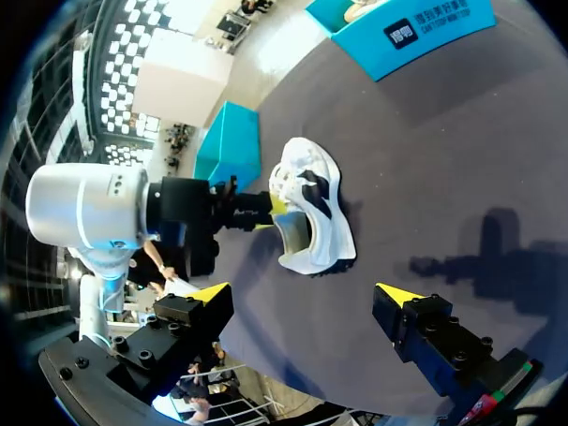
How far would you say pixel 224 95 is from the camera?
4539mm

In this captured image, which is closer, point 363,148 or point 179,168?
point 363,148

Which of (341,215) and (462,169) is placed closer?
(462,169)

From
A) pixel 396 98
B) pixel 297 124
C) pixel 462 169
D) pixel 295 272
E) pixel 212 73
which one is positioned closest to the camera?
pixel 462 169

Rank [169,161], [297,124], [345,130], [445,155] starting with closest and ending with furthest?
[445,155] < [345,130] < [297,124] < [169,161]

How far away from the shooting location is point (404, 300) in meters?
0.076

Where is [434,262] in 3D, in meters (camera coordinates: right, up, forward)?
(0.204, -0.069, 0.207)

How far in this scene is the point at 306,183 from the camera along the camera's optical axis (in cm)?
32.8

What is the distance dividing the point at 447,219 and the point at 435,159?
0.295 ft

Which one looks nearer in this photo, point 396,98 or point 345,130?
point 396,98

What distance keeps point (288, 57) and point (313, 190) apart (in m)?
2.987

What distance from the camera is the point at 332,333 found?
326mm

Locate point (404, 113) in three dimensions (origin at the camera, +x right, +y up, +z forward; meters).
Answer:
(0.199, 0.171, 0.258)

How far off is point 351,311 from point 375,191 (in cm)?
21.4

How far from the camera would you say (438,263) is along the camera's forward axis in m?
0.202

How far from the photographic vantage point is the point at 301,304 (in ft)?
1.325

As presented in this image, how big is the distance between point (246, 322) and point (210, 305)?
620mm

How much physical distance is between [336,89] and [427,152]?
0.276 meters

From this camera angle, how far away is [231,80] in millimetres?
4422

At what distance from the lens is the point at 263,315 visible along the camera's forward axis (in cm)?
51.7

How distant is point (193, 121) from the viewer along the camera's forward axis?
5.436 m

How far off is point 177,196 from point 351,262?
28.5 cm

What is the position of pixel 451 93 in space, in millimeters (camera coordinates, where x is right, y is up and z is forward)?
(260, 197, 183)
